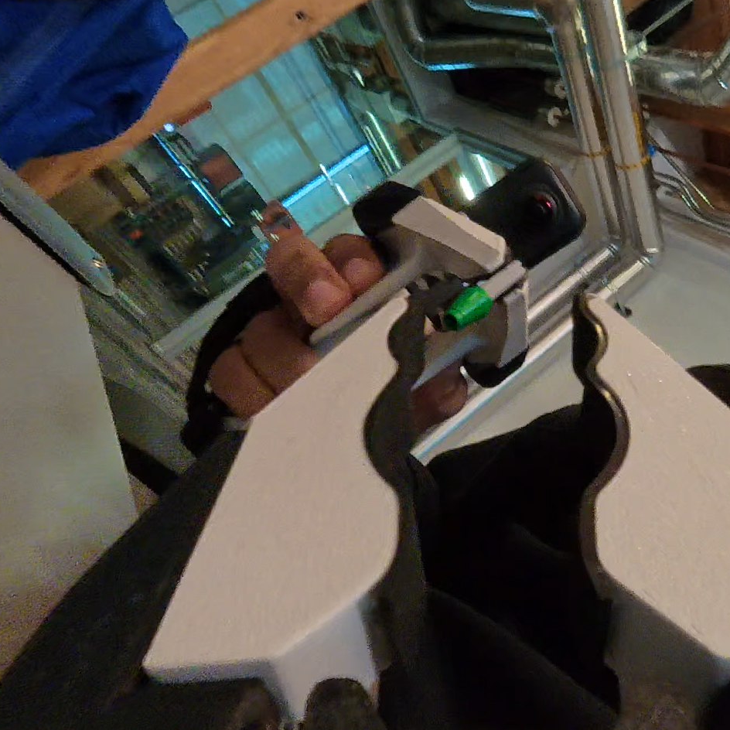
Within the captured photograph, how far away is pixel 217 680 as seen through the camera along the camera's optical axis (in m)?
0.067

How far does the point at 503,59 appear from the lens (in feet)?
11.405

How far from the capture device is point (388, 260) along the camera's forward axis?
0.235 m

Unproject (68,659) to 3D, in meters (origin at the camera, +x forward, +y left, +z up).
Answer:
(0.072, 0.028, -0.030)

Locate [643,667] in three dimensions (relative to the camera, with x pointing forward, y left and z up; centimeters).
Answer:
(6.5, -3.2, -3.5)

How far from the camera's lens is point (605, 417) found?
0.316 feet

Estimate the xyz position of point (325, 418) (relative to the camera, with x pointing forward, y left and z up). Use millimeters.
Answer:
(100, 4, -8)

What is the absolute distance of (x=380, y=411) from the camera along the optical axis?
0.100m

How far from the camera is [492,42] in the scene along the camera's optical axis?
3511mm

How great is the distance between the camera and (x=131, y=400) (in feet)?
1.600

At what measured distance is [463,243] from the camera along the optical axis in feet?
0.546

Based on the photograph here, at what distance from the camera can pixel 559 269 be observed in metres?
3.627
